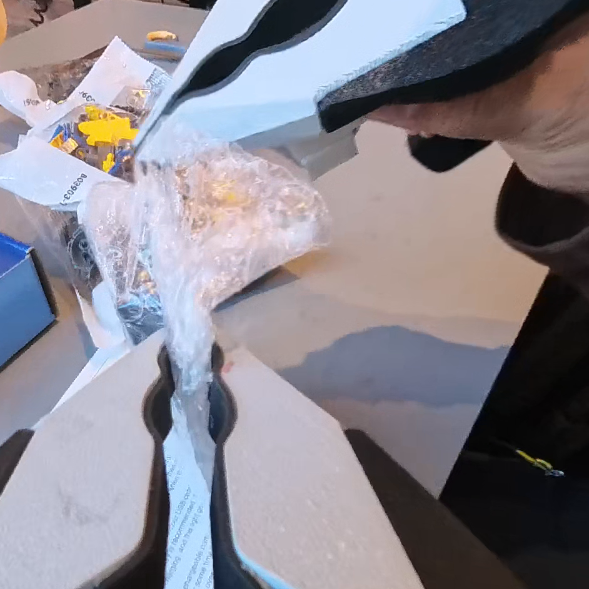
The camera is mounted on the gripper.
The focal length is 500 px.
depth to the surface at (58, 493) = 0.071 m
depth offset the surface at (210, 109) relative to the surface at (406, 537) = 0.093 m
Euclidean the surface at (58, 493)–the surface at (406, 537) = 0.054 m
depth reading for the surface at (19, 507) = 0.067 m
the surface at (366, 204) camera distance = 0.448 m
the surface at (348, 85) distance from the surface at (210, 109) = 0.042 m
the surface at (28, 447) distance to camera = 0.079 m
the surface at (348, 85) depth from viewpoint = 0.157 m
